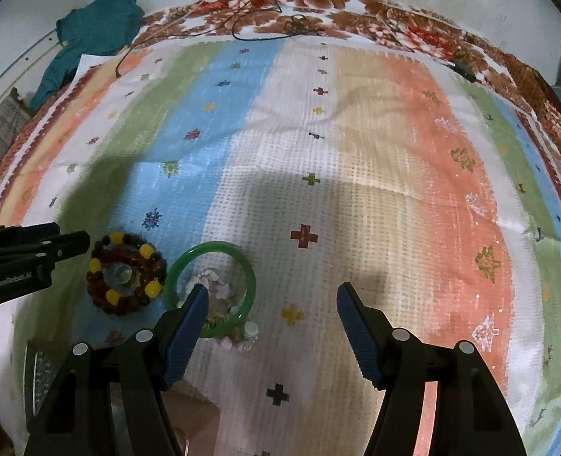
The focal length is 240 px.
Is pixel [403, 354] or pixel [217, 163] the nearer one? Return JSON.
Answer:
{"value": "pixel [403, 354]"}
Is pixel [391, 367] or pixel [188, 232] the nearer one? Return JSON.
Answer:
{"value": "pixel [391, 367]"}
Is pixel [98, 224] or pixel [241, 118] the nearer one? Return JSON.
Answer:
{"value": "pixel [98, 224]"}
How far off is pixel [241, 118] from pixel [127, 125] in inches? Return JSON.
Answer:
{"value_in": 7}
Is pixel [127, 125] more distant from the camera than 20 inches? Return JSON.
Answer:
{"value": false}
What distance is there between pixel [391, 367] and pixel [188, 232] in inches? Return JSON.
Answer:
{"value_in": 7}
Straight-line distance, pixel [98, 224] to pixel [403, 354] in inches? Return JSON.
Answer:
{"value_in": 11}
